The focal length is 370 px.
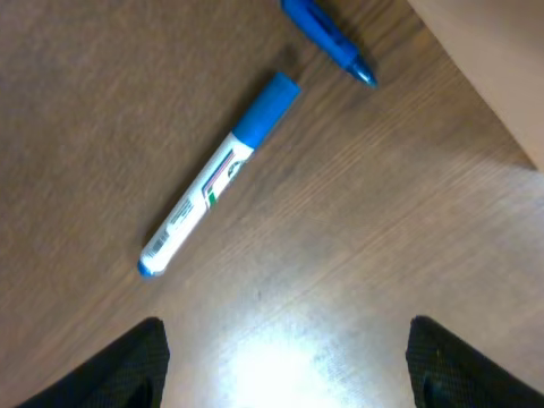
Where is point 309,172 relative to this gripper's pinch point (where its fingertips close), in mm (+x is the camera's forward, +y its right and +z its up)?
(107, 17, 51)

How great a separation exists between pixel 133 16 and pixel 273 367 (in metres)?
0.228

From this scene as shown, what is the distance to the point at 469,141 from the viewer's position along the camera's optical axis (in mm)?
186

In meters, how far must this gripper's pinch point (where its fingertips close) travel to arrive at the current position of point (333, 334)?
0.157

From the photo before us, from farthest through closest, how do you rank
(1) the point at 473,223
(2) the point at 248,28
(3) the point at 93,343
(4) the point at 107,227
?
(3) the point at 93,343
(4) the point at 107,227
(1) the point at 473,223
(2) the point at 248,28

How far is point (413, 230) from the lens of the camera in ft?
0.679

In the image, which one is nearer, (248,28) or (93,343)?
(248,28)

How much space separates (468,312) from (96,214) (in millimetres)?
236

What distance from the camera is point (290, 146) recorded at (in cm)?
19.8

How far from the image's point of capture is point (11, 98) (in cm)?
20.6

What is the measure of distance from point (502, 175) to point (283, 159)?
118 mm

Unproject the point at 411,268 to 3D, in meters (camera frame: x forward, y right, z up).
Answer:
(0.216, 0.084, -0.038)

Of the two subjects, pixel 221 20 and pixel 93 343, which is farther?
pixel 93 343

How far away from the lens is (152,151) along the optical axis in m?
0.208

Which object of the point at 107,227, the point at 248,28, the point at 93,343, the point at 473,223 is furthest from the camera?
the point at 93,343

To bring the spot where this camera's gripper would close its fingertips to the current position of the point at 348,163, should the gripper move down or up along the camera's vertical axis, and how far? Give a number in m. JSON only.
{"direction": "up", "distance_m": 0.056}

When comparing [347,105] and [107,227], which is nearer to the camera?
[347,105]

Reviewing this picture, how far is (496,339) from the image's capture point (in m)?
0.227

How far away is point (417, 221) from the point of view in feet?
0.671

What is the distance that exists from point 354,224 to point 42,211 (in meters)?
0.188

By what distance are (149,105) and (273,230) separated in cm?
9.6

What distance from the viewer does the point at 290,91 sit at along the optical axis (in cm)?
17.6

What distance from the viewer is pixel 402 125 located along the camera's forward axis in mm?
187

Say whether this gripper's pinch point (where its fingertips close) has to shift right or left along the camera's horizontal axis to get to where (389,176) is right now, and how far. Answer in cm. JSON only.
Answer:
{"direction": "right", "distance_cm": 6.0}

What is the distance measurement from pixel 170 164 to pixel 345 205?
10.1 cm

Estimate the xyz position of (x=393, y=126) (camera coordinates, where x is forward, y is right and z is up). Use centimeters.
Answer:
(18.8, 6.3, 4.0)

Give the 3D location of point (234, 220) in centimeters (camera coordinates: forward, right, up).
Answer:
(21.7, -2.2, -1.0)
